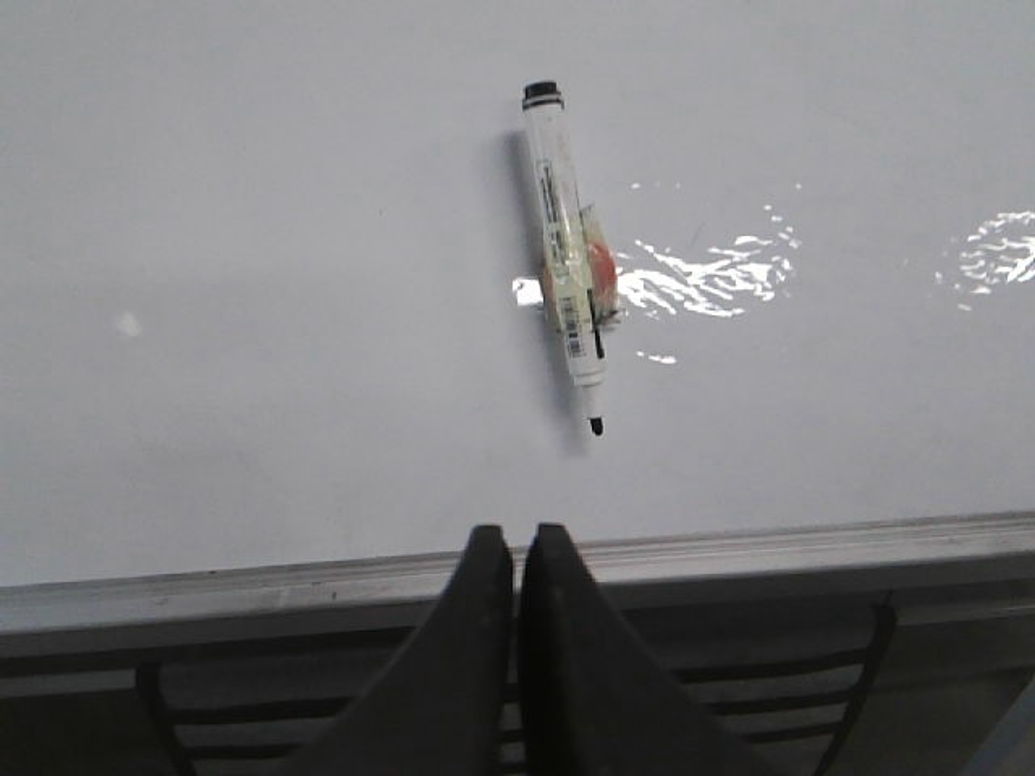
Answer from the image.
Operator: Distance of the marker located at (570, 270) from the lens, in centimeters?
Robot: 29.8 centimeters, roughly.
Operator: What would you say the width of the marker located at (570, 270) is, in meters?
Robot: Best guess: 0.016 meters.
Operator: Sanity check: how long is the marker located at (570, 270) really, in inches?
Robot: 5.3 inches end to end.
